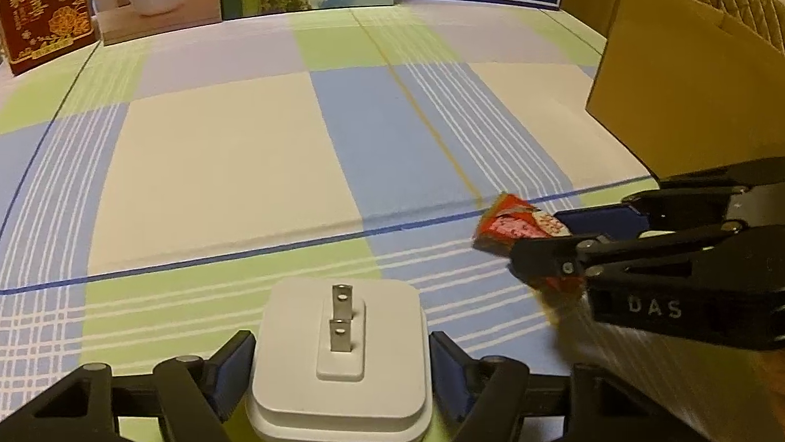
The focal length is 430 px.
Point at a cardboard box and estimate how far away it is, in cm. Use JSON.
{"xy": [688, 86], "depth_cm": 20.9}
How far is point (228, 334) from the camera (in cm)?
17.5
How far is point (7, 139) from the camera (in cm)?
26.4
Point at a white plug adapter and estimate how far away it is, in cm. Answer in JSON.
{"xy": [342, 354], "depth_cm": 12.9}
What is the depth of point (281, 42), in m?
0.367
